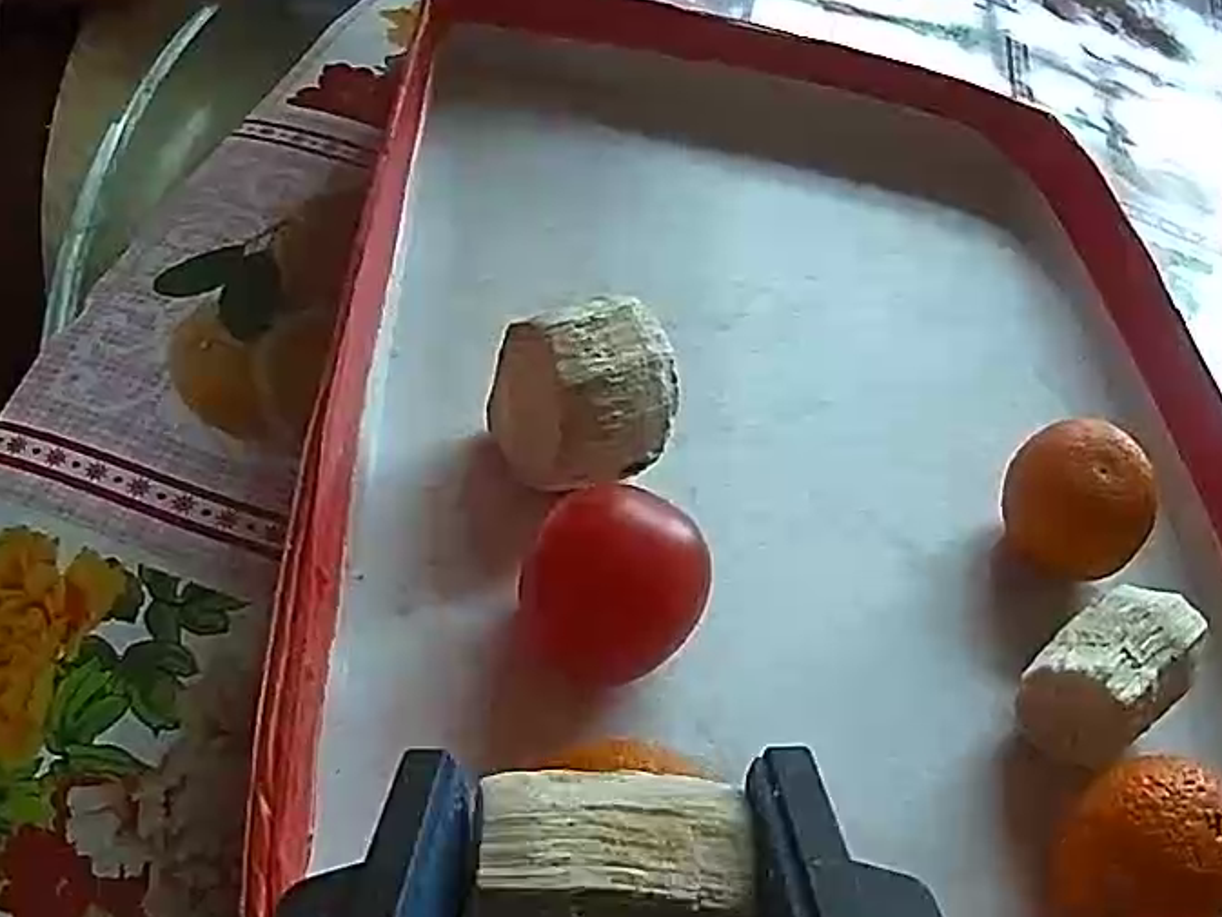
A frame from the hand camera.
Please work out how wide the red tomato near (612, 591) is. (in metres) 0.030
